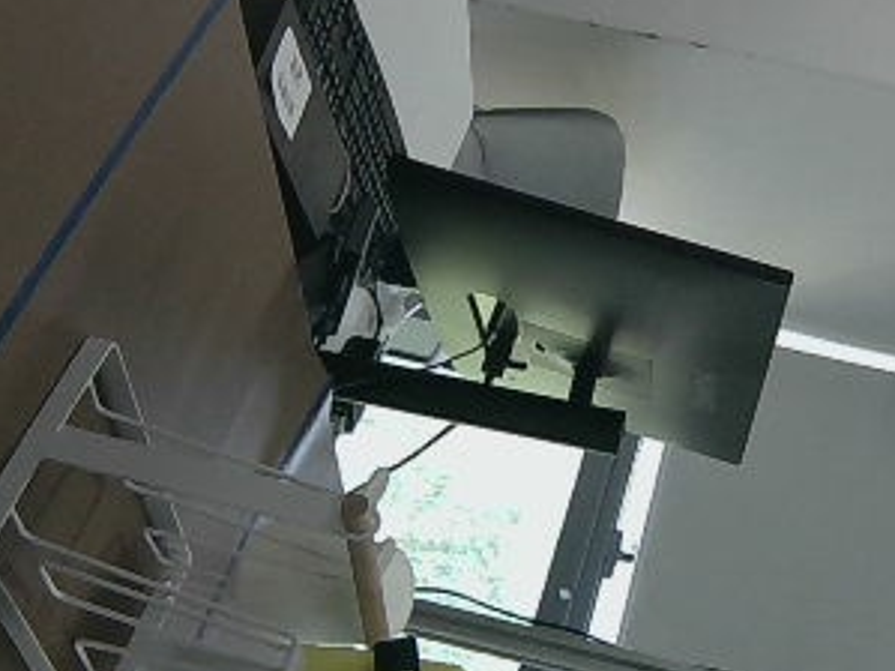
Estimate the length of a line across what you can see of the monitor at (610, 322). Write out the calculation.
Actual size ≈ 31.3 cm
Opposite edges: (409, 263), (765, 368)
Size in the image = √((765 − 409)² + (368 − 263)²) = 371 px
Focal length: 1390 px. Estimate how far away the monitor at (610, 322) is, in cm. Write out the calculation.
Distance = focal length × actual size / size in the image = 1390 × 31.3 / 371 = 117.3 cm
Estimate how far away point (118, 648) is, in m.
0.805
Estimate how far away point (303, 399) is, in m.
1.065
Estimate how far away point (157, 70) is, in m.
0.716
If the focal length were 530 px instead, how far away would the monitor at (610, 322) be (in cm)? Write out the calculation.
Distance = focal length × actual size / size in the image = 530 × 31.3 / 371 = 44.7 cm
